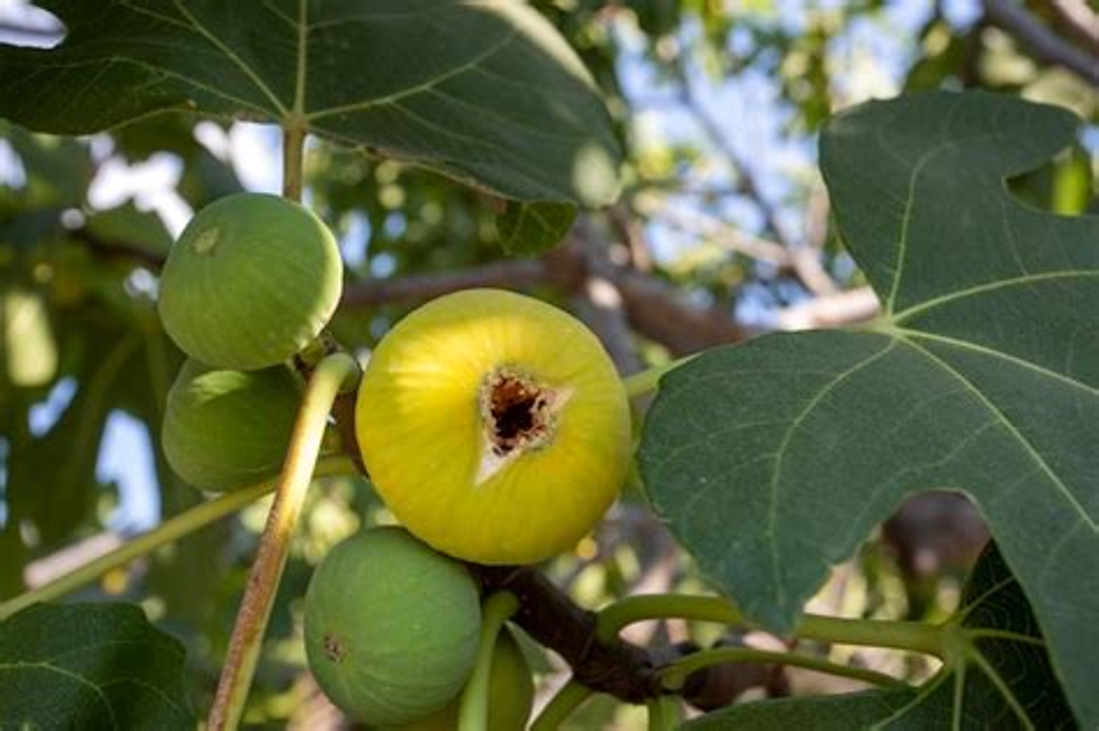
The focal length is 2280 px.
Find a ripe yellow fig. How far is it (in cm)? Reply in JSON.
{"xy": [495, 428], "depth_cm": 40.2}
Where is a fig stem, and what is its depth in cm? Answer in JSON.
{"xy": [803, 627], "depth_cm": 42.6}
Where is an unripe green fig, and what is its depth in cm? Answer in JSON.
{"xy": [249, 281], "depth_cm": 41.9}
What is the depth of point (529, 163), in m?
0.53
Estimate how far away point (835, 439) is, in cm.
40.5
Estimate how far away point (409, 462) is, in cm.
40.3
